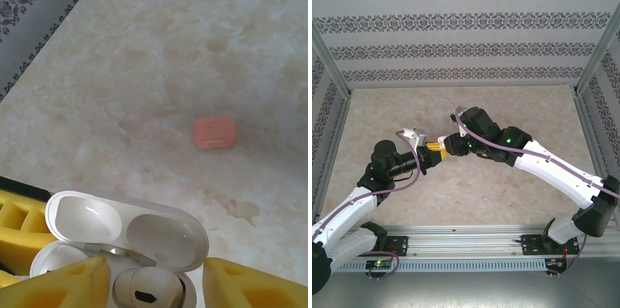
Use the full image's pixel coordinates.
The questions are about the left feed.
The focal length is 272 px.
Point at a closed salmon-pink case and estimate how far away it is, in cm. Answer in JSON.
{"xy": [214, 133], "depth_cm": 37.3}
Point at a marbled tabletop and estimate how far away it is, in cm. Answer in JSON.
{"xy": [291, 62], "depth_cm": 39.7}
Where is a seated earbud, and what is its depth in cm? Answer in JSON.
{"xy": [147, 290], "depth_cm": 9.0}
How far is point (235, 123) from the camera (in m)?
0.39
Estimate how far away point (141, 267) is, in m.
0.10
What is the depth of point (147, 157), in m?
0.41
